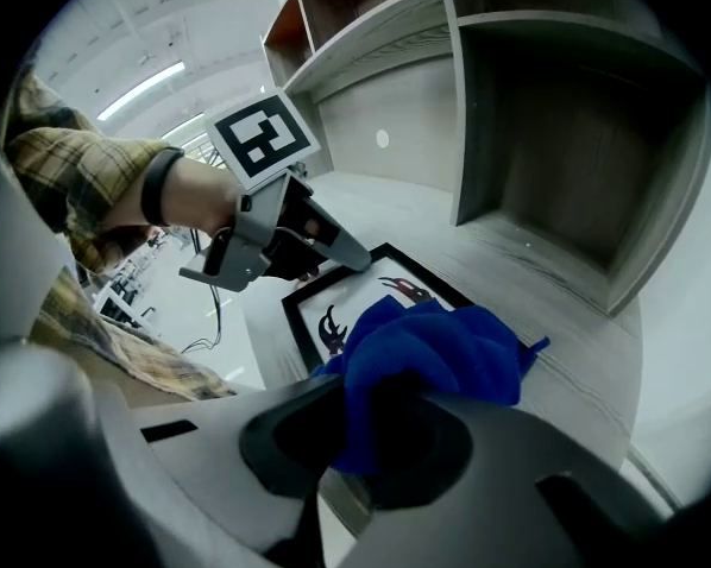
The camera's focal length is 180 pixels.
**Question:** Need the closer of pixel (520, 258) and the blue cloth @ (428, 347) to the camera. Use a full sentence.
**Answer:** Between pixel (520, 258) and the blue cloth @ (428, 347), the one closer to the camera is the blue cloth @ (428, 347).

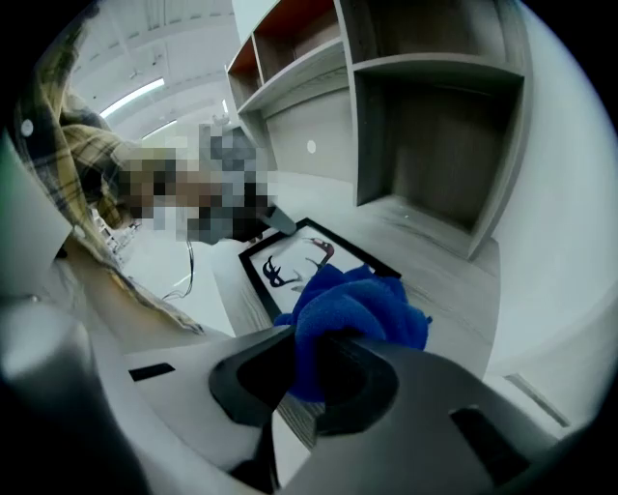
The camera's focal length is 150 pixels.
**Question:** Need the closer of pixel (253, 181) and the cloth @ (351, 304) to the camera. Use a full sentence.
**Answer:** Between pixel (253, 181) and the cloth @ (351, 304), the one closer to the camera is the cloth @ (351, 304).

